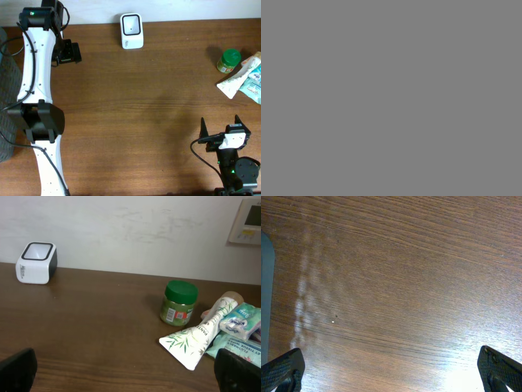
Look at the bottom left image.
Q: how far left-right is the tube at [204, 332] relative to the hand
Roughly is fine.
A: Right 143 mm
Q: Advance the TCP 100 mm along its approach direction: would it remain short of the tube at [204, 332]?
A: Yes
